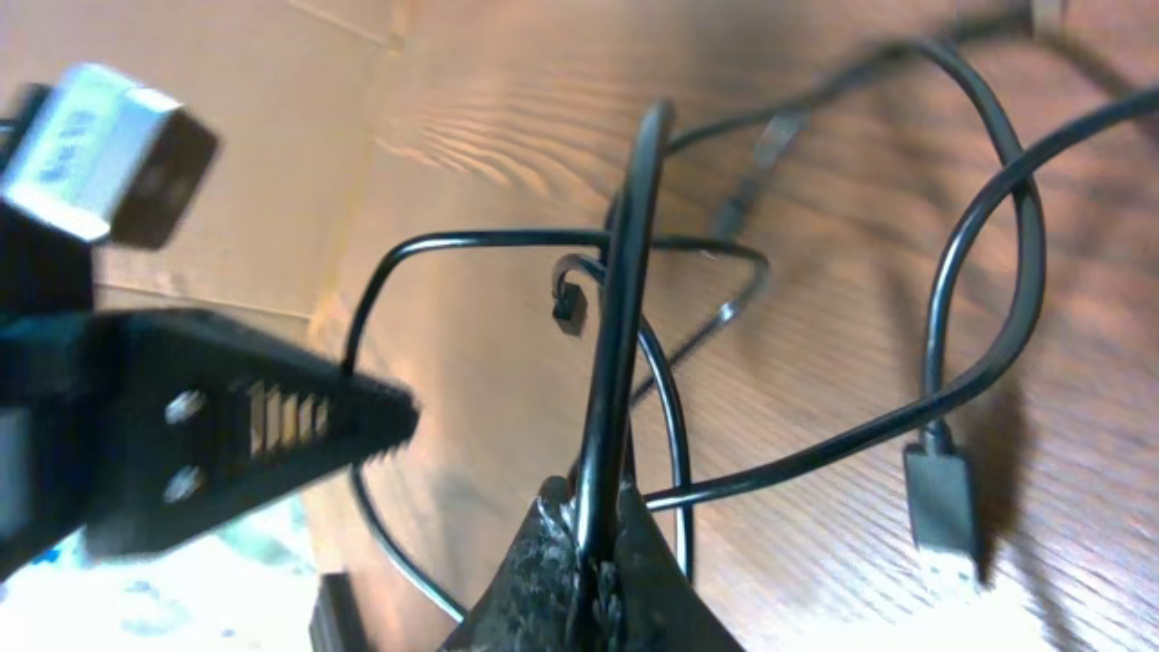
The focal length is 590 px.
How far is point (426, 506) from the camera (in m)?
0.427
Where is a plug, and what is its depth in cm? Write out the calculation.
Pixel: (938, 482)
Edges: (935, 447), (952, 597)
Apparent size = √((952 - 935)² + (597 - 447)²) = 151 px
True size ≈ 3.9 cm
Distance = focal length · true size / apparent size = 590 · 3.9 / 151 = 15.2 cm
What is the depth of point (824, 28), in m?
0.215
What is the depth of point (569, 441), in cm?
30.0
